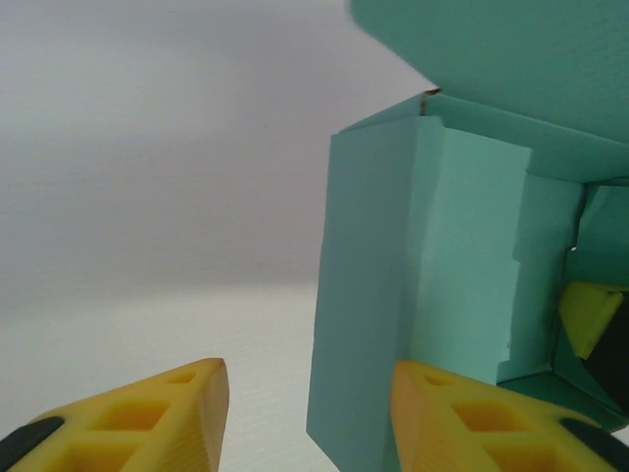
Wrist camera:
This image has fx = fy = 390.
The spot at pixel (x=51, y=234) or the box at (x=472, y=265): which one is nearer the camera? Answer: The box at (x=472, y=265).
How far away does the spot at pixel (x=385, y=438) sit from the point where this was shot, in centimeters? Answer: Around 10.2 centimeters.
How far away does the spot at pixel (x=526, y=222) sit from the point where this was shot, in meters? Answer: Around 0.188 meters.
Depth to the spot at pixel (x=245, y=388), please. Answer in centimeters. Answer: Around 22.6 centimeters.
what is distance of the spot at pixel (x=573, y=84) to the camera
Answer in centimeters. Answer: Around 9.5 centimeters.
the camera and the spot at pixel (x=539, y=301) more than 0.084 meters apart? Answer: Yep.
